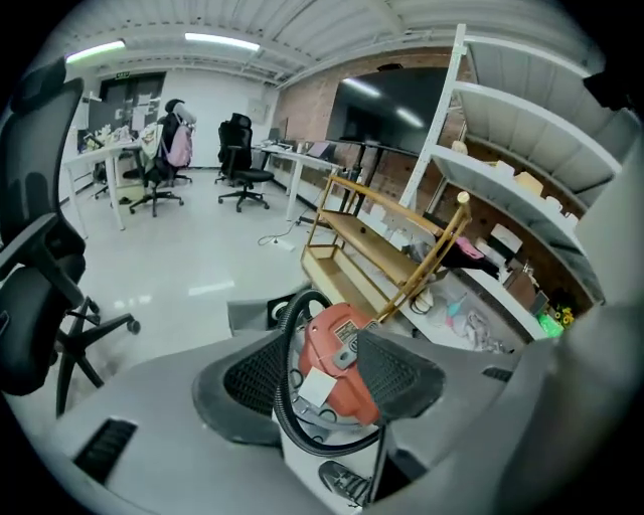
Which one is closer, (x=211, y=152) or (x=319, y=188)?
(x=319, y=188)

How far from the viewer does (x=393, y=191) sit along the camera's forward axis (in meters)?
1.437

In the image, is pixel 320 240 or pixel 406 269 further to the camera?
pixel 320 240

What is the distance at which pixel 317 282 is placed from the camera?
0.975 meters

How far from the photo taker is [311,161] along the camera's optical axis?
147.4 centimetres

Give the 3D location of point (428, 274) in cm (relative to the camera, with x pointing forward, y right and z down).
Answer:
(65.5, 50.5, 8.9)

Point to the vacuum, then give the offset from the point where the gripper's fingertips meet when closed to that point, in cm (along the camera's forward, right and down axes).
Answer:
[337,343], offset (18.3, 2.1, 13.0)

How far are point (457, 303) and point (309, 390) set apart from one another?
109.4 centimetres

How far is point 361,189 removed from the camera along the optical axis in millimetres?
661

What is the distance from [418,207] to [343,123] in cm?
113.0

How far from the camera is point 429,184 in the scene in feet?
3.761

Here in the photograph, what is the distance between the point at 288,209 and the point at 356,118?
3.973 feet

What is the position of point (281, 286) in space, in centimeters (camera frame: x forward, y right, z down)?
(95.9, -27.6, 19.8)

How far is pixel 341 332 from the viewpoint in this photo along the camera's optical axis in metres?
0.319

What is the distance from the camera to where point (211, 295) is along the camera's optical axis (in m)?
0.737

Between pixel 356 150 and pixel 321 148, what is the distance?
1.469 ft

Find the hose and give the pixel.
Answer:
(287,397)

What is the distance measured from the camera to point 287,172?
2.935 metres
